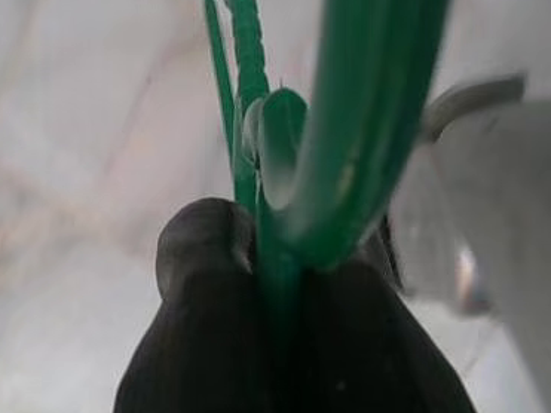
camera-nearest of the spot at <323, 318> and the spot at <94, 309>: the spot at <323, 318>
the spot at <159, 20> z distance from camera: 23 inches
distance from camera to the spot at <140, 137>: 24 inches
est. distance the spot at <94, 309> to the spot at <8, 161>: 7 inches
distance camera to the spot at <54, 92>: 24 inches
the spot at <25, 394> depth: 25 inches
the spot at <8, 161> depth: 24 inches
